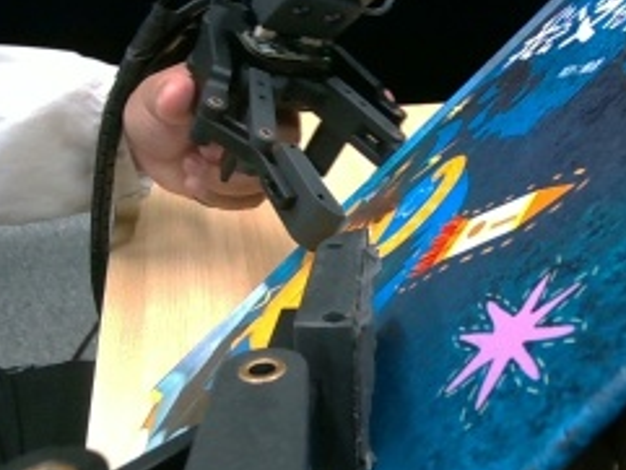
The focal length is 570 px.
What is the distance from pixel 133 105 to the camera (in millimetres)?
307

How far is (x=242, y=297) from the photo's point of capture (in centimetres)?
33.9

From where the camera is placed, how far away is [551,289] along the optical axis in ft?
0.256

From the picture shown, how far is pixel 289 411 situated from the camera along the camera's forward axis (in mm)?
65

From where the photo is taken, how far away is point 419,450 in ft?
0.248

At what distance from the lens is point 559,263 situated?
8.1cm

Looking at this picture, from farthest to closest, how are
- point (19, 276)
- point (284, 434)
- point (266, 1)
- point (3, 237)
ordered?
point (3, 237)
point (19, 276)
point (266, 1)
point (284, 434)

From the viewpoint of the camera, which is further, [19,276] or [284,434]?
[19,276]

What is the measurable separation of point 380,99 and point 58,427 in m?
0.268

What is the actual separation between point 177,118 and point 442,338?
0.712 ft

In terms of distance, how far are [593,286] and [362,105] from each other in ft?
0.708

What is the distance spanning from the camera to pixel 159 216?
41.0cm

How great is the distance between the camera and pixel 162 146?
30.4 centimetres

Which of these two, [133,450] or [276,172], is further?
[133,450]

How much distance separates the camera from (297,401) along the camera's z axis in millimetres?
67

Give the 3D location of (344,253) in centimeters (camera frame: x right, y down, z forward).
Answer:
(0.6, 0.3, 10.6)

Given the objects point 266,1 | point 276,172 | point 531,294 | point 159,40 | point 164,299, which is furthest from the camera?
point 164,299

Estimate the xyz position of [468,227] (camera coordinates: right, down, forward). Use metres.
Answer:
(0.038, -0.002, 0.134)

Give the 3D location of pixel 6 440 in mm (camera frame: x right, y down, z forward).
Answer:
(-171, 116, 343)

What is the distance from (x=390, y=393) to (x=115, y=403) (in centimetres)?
22.1

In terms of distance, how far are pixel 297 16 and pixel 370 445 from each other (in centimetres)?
21.6

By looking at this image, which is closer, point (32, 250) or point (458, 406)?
point (458, 406)

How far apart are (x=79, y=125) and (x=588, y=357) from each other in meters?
0.319
